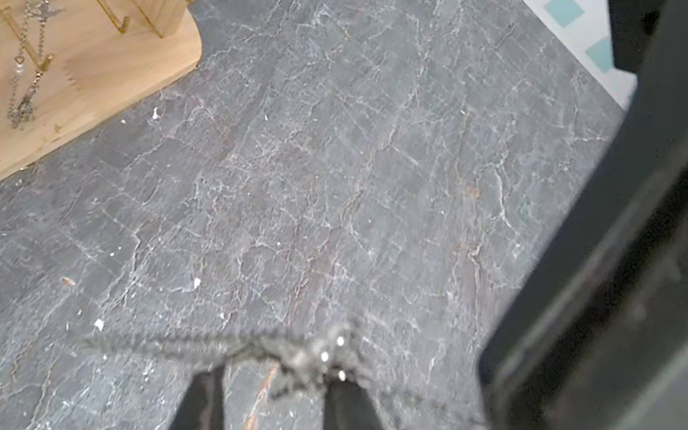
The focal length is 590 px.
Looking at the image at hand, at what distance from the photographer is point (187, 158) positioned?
34.3 cm

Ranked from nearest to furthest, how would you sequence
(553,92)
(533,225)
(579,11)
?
(533,225) < (553,92) < (579,11)

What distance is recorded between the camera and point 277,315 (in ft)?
1.126

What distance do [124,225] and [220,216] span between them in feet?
0.179

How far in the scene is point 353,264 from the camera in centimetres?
37.9

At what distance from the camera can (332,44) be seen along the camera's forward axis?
43.0cm

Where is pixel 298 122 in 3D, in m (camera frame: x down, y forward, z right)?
(-0.059, 0.391, -0.031)

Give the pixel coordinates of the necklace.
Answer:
(298, 358)

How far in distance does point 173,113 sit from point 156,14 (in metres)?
0.058

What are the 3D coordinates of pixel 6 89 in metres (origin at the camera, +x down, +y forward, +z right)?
(-0.060, 0.285, -0.176)

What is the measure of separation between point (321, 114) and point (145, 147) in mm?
126

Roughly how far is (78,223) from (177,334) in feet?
0.241

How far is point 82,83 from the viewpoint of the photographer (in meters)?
0.311

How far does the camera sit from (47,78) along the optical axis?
0.301m

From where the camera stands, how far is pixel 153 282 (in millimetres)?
313

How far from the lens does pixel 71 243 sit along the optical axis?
0.971ft

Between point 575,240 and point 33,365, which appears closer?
point 575,240

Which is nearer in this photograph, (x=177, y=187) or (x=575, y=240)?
(x=575, y=240)
